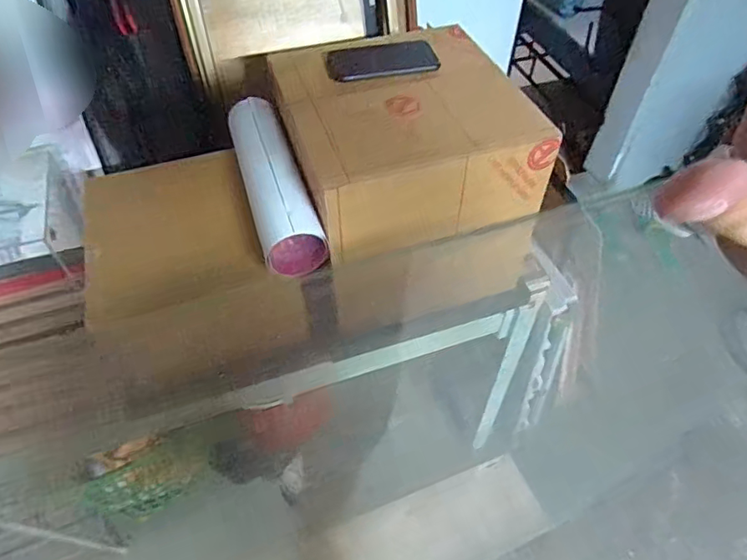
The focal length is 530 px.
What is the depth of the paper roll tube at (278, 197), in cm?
72.4
